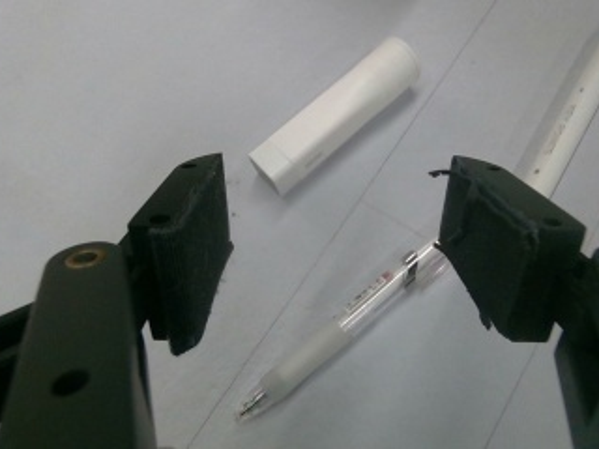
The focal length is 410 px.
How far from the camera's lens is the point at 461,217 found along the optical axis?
0.101 meters

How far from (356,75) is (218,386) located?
14.6 centimetres

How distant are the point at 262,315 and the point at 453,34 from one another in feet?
0.562

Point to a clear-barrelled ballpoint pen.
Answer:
[352, 324]

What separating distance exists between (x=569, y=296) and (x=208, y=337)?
0.137 meters

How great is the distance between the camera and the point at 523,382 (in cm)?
15.3

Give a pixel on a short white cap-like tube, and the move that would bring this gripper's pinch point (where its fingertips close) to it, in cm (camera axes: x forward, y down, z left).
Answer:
(337, 116), offset (7.2, -4.3, -1.0)

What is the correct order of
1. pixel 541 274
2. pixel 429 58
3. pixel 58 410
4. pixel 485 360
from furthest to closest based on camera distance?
1. pixel 429 58
2. pixel 485 360
3. pixel 541 274
4. pixel 58 410

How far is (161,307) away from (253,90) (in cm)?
15.5

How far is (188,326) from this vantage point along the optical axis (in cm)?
8.7

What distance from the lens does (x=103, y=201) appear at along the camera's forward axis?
20.1 centimetres

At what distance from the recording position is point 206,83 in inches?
8.55

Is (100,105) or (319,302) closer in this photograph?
(319,302)

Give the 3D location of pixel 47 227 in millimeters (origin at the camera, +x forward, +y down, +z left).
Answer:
(200, 1, 123)

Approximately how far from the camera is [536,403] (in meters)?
0.150

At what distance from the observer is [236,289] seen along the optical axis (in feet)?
0.586

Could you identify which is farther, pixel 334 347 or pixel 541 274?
pixel 334 347

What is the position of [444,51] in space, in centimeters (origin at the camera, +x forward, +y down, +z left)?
(20.6, -8.9, -7.5)

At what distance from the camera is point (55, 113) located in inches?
8.77
